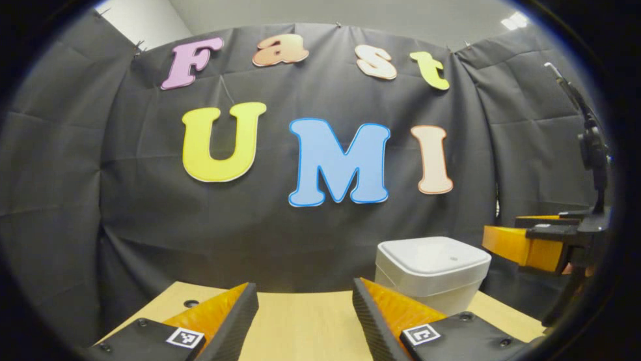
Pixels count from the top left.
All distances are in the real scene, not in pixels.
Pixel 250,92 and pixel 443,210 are 82cm apart.
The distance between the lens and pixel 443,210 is 64cm.
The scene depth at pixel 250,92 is 64cm.
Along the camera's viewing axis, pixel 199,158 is 60cm out.
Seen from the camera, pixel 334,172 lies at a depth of 65cm.
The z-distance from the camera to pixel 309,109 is 65cm.
